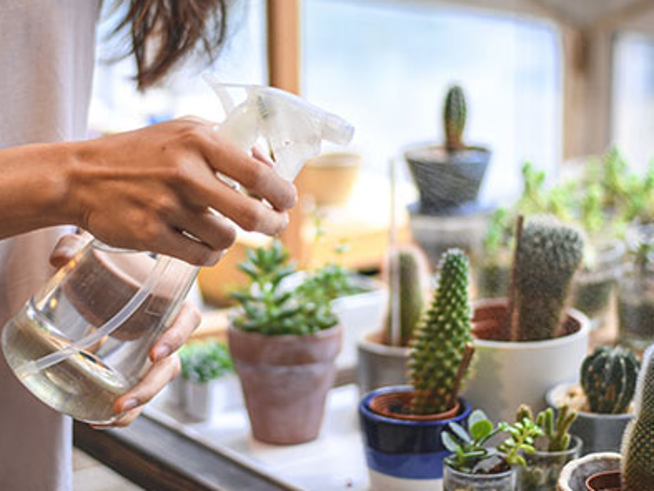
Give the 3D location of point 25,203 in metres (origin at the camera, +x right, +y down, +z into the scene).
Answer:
(-0.17, -0.02, 0.66)

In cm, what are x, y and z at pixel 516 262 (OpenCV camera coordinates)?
(18, 2, 108)

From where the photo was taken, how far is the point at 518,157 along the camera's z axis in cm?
244

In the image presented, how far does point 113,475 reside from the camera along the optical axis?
1174 mm

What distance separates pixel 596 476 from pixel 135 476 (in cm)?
49

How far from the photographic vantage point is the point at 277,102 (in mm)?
719

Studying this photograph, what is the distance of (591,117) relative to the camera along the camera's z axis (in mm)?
2543

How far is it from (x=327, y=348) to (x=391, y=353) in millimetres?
78

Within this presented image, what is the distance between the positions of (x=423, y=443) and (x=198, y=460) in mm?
235

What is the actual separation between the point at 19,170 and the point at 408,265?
1.94 ft

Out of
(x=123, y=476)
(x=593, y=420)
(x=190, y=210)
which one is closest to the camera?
(x=190, y=210)

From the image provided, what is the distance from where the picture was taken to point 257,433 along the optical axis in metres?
1.13

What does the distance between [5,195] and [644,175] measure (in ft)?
3.63

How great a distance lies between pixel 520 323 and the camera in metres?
1.08

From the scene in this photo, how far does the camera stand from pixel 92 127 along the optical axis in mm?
1642

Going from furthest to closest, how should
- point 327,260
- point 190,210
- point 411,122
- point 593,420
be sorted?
point 411,122
point 327,260
point 593,420
point 190,210

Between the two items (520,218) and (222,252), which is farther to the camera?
(520,218)

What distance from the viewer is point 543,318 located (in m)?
1.08

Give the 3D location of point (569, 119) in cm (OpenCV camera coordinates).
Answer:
(52, -27, 249)

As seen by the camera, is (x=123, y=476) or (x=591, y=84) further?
(x=591, y=84)

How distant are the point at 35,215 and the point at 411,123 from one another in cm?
240

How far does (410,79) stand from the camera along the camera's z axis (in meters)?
2.91

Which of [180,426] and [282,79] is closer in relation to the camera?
[180,426]
